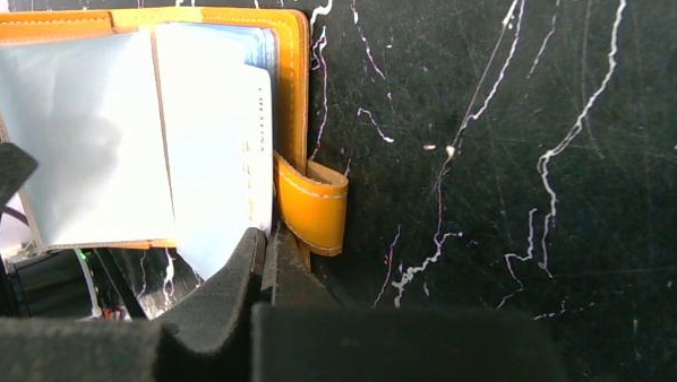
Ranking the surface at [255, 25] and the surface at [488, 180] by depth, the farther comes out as the surface at [255, 25].
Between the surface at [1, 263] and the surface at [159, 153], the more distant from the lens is the surface at [1, 263].
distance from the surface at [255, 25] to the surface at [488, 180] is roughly 8cm
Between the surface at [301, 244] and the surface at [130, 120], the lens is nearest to the surface at [301, 244].
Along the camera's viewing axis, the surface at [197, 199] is 19cm out.
